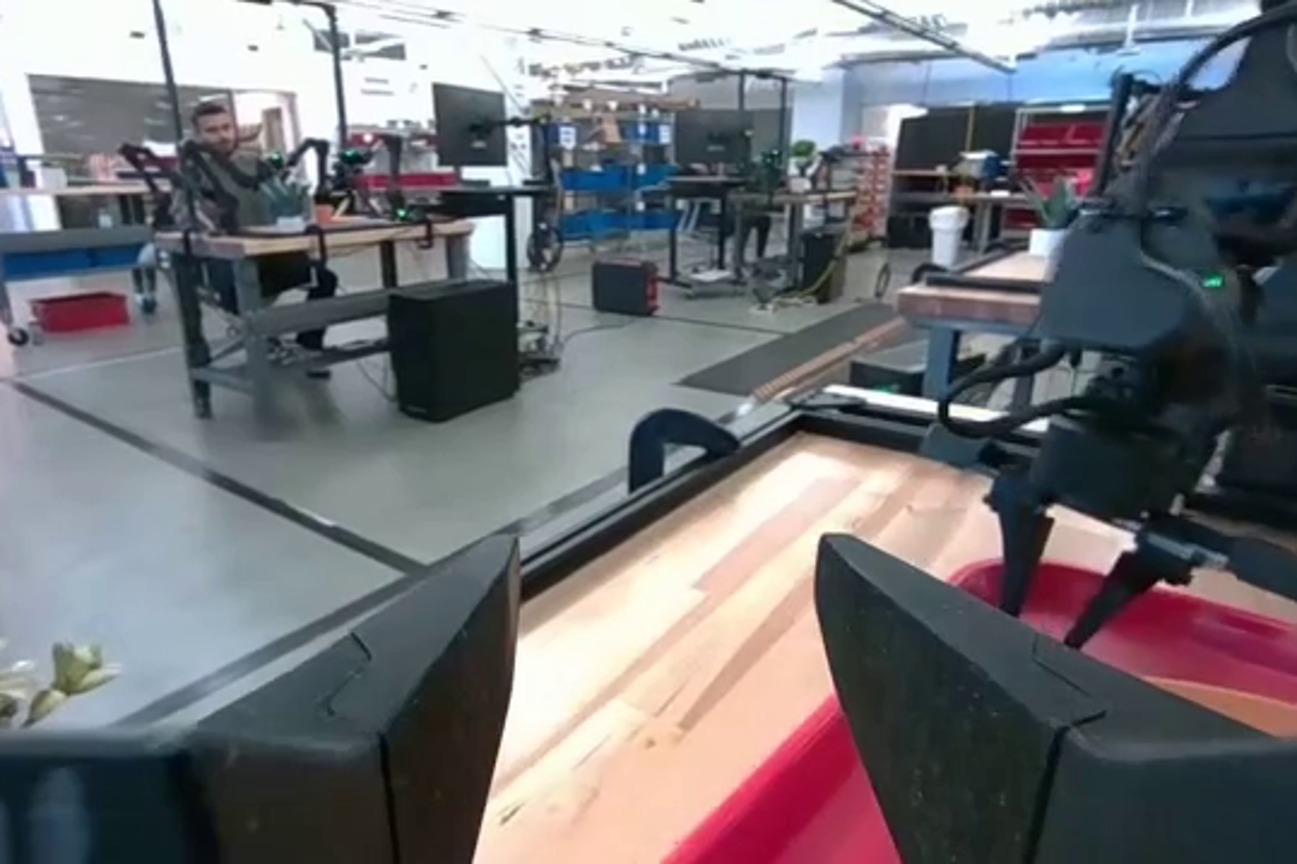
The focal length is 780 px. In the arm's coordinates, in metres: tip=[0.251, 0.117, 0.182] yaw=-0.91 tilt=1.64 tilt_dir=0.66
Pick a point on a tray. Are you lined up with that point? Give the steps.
Tray: pixel (802, 817)
Going straight down, the gripper lands: below the image
Gap right in the image ≈ 0.068 m
Gap up in the image ≈ 0.157 m
Image right, in the arm's axes = (cos(yaw), sin(yaw)) = (cos(-0.91), sin(-0.91)) = (0.614, -0.790)
Image up, in the arm's axes = (-sin(yaw), cos(yaw)) = (0.790, 0.614)
Move = gap right × image right + gap up × image up = 0.068 × (0.614, -0.790) + 0.157 × (0.790, 0.614) = (0.166, 0.043) m
New position = tip + move = (0.251, 0.117) + (0.166, 0.043) = (0.417, 0.160) m
Distance to move = √(0.166² + 0.043²) = 0.171 m
Lined up (within 0.02 m)? 0.171 ≥ 0.02, so no
